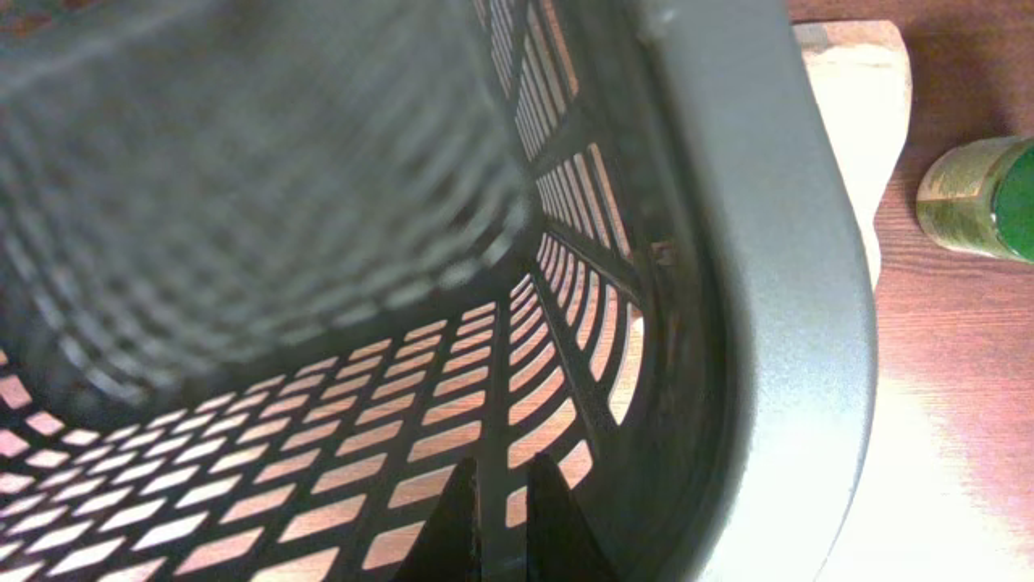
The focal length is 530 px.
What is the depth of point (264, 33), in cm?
33.1
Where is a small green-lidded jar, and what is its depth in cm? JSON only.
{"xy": [975, 207], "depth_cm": 27.7}
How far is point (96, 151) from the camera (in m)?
0.349
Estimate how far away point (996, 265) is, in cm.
33.0
